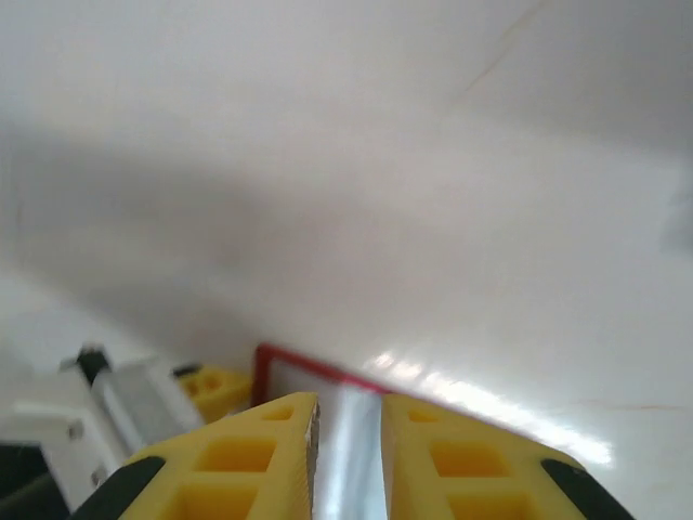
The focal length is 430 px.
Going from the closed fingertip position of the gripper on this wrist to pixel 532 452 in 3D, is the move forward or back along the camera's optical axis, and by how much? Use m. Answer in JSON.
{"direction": "back", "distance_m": 0.028}

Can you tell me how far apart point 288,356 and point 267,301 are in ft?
0.114

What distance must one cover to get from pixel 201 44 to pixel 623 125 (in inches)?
8.50

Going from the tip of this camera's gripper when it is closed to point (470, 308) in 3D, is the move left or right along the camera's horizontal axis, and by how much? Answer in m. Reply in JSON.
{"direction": "right", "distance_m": 0.057}

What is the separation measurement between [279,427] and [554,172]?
15.3 centimetres

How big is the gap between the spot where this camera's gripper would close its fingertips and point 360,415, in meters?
0.150

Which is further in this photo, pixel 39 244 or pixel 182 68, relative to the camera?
pixel 39 244

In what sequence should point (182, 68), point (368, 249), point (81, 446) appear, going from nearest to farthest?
point (81, 446) < point (368, 249) < point (182, 68)

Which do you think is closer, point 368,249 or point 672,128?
point 672,128

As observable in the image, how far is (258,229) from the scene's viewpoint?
0.245 m

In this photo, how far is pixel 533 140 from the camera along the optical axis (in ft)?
0.570

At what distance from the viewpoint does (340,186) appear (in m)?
0.217

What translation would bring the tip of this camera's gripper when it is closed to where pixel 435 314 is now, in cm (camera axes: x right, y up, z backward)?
(4.3, 0.7, -11.2)

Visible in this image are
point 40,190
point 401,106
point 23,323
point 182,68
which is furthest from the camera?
point 23,323

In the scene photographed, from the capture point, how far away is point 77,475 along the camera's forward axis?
148 millimetres

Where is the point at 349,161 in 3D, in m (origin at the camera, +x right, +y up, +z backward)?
(0.002, 0.049, -0.213)

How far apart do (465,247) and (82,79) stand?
281 millimetres

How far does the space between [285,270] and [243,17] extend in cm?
13.7

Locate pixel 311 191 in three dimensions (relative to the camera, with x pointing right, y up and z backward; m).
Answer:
(-0.017, 0.036, -0.225)

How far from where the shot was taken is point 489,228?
188 mm

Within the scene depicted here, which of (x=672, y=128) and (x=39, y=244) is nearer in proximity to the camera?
(x=672, y=128)

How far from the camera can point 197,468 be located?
0.063m

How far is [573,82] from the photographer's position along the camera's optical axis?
16.4cm

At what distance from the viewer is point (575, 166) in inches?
6.64

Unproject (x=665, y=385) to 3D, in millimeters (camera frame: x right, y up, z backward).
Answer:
(128, -50, -168)

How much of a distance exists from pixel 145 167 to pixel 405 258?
18.4 centimetres

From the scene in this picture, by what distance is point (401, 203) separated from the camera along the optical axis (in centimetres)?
20.4
